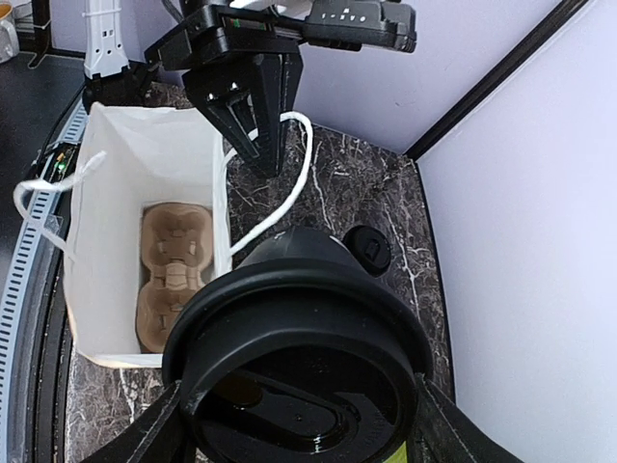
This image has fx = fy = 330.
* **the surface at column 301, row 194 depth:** 65.0 cm
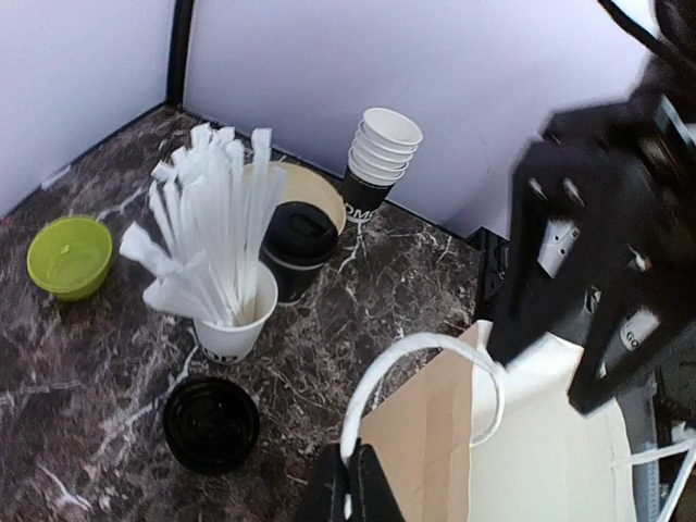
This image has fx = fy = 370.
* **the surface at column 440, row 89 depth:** 56.8 cm
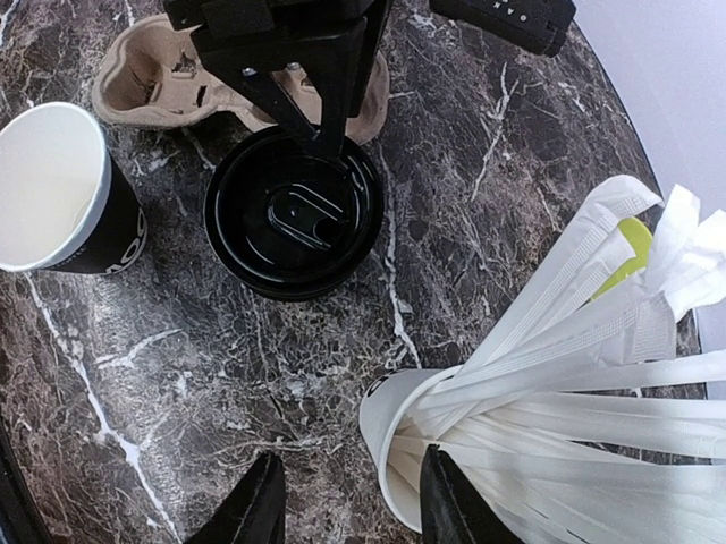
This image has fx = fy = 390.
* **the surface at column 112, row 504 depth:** 21.6 cm
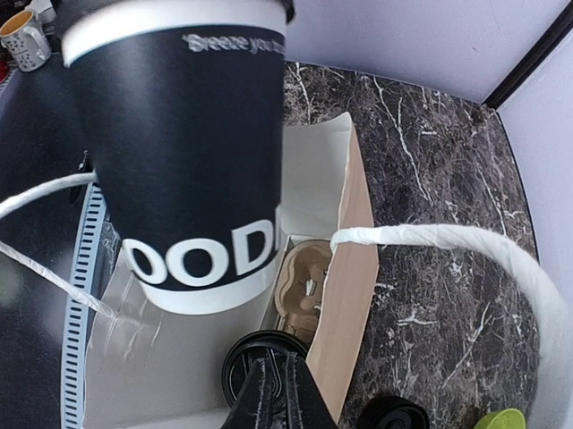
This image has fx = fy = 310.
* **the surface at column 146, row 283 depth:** 10.1 cm
